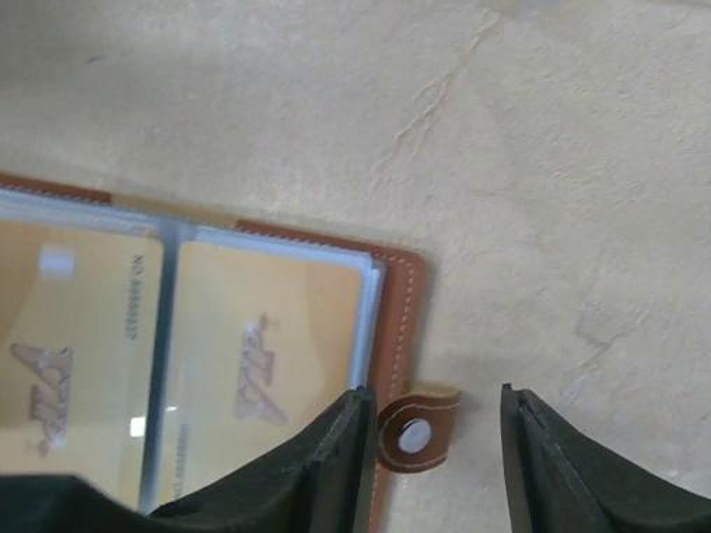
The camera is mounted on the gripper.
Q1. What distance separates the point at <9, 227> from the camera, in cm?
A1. 18.6 cm

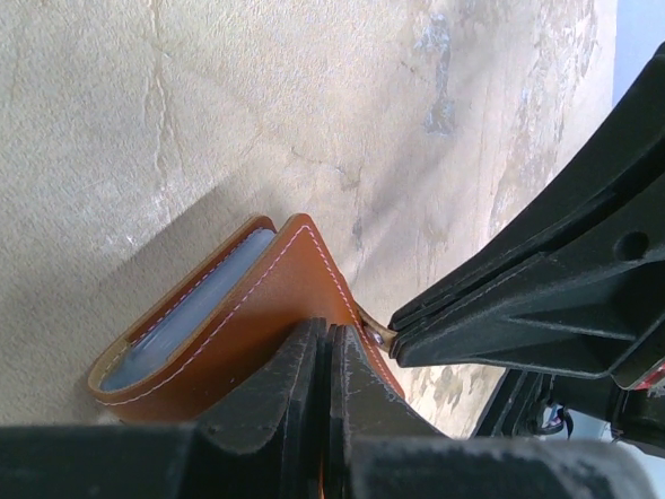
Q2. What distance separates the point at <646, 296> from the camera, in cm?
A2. 15.1 cm

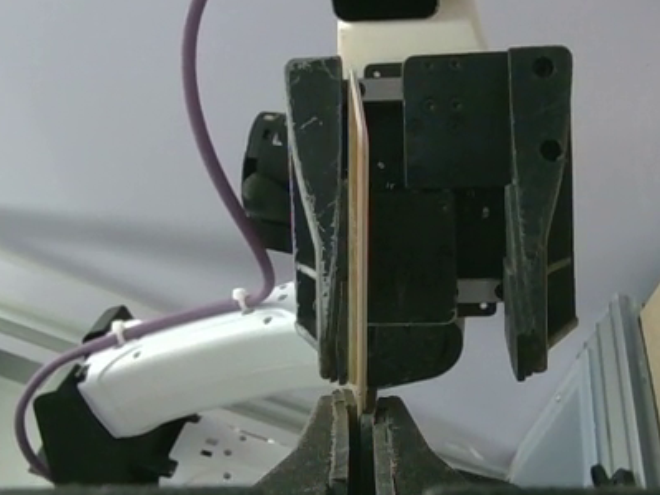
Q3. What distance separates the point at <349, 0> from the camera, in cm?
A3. 27.6 cm

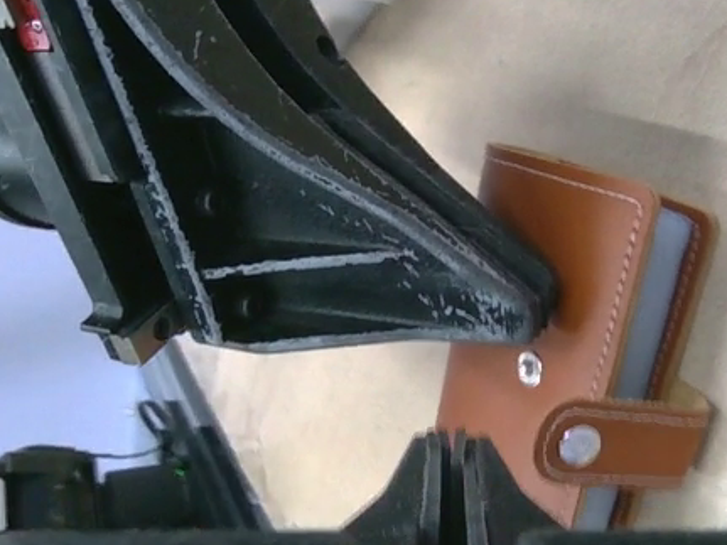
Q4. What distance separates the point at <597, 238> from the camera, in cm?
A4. 15.9 cm

